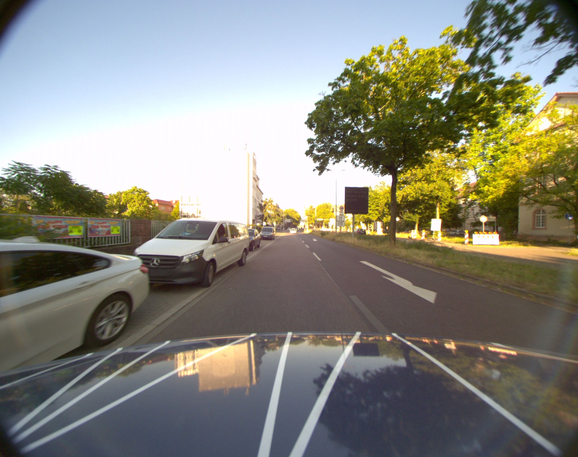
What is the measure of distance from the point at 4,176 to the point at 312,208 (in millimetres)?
63764

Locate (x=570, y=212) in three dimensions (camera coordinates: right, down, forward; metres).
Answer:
(24.33, -1.54, 17.64)

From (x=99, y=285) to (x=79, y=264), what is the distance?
36cm

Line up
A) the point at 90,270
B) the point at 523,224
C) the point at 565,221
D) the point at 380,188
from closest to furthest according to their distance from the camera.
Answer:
the point at 90,270 < the point at 565,221 < the point at 523,224 < the point at 380,188

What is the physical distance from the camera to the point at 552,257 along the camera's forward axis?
38.8ft

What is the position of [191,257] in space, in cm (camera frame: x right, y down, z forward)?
(-237, 65, 490)

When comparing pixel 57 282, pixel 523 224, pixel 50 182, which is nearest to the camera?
pixel 57 282

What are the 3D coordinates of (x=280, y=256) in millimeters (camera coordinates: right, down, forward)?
(-554, 1529, 12153)

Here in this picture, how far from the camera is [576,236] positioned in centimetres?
1751

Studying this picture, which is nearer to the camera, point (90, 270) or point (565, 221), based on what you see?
point (90, 270)

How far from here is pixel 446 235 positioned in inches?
1364

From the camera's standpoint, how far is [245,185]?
53.6 metres

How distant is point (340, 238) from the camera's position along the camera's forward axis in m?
22.2

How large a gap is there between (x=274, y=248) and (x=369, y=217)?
52.4 m

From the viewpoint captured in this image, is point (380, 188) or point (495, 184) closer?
point (495, 184)

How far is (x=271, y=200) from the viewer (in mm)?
62492

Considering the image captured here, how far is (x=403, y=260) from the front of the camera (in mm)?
9047

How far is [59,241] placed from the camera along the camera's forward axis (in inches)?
225

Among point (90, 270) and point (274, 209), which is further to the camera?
point (274, 209)

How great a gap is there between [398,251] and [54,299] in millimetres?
11536

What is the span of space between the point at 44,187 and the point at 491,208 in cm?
4699

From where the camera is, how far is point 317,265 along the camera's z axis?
8780 millimetres

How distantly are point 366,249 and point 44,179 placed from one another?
22.4m
